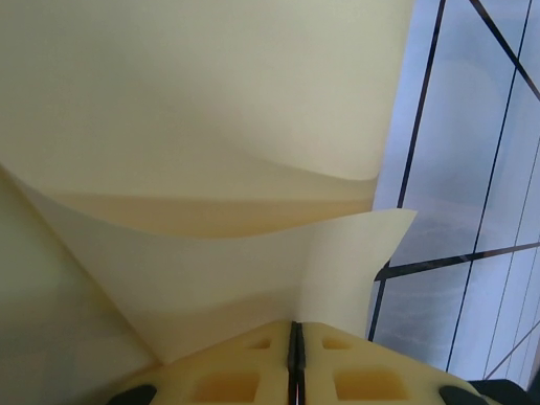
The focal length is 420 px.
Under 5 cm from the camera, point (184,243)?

No.

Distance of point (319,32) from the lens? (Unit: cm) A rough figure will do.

From the lens, point (319,32) is about 9 cm away.

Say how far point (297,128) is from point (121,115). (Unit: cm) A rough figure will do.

The direct distance between point (297,128) and point (121,115) works out to 4 cm.

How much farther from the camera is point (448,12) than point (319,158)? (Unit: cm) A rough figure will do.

The depth gap between point (319,158) and the farther point (448,12) is 3 cm.

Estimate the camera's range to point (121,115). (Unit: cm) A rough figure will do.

The distance between the lens and point (121,115) is 6 cm.

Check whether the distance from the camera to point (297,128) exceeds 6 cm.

Yes.

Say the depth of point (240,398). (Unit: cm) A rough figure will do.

From the viewpoint of this photo, point (240,398) is 7 cm away.

